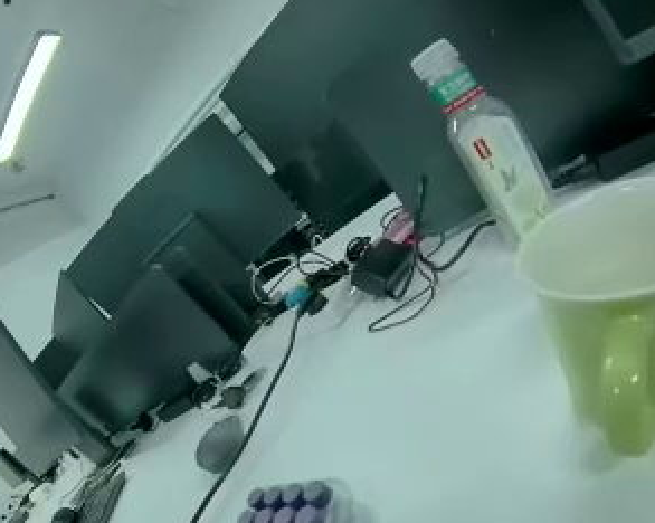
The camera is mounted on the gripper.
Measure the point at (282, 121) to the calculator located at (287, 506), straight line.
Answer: 681 mm
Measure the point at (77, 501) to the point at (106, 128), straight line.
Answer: 3690 mm
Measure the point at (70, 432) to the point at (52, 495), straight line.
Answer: 732 mm
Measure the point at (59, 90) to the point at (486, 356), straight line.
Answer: 3918 mm
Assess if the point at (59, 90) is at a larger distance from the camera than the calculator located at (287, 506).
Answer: yes
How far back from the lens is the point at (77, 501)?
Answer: 491 mm
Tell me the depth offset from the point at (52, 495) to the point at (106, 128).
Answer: 2386 mm
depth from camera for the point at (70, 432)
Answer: 427 mm
